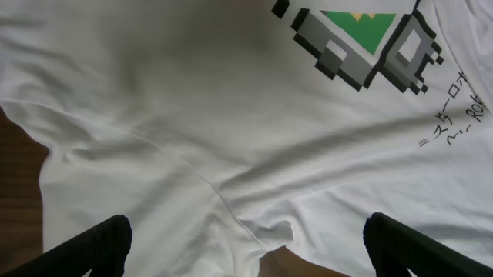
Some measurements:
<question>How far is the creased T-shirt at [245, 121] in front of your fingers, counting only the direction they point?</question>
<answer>0.103 meters</answer>
